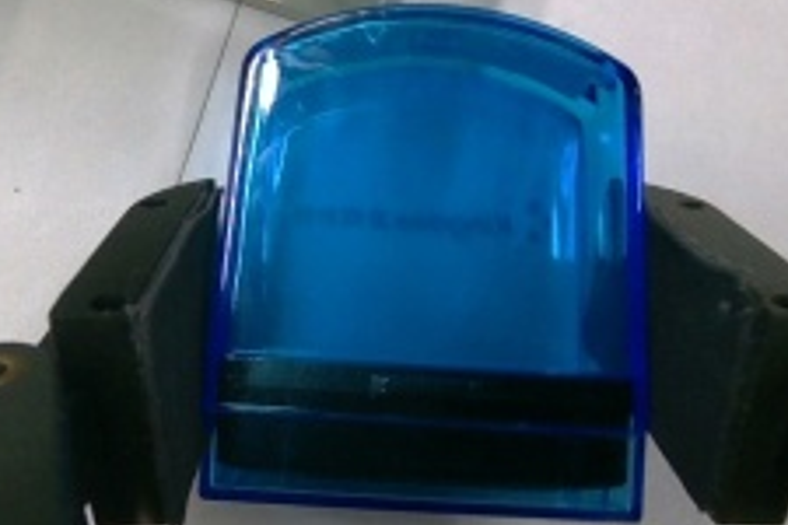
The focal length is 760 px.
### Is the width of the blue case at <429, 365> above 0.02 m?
yes

